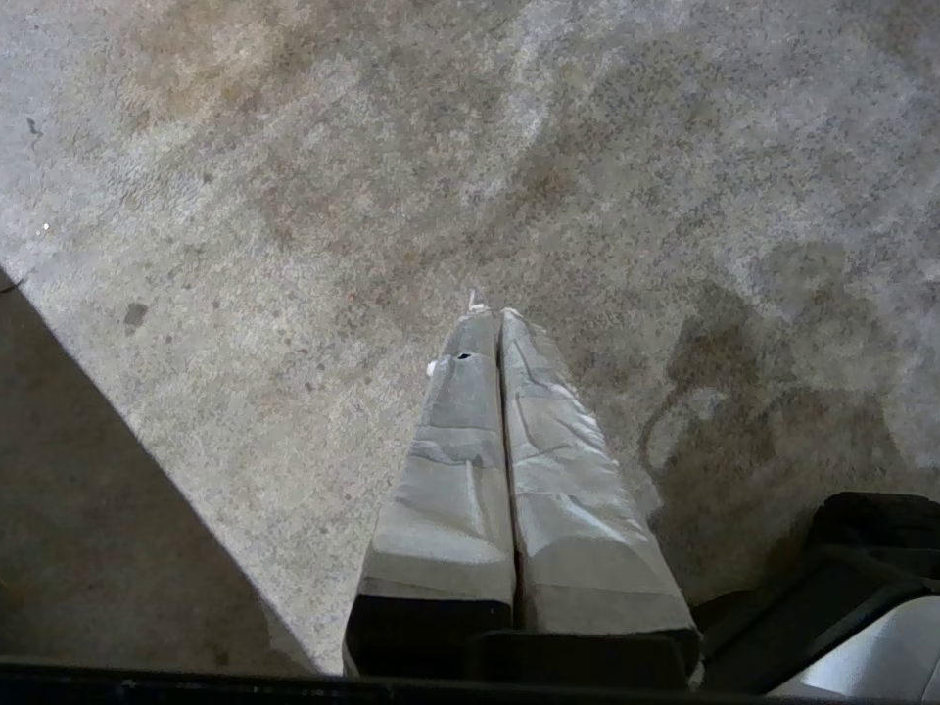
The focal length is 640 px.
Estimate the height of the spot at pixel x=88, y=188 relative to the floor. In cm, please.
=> Its height is 0.0 cm.
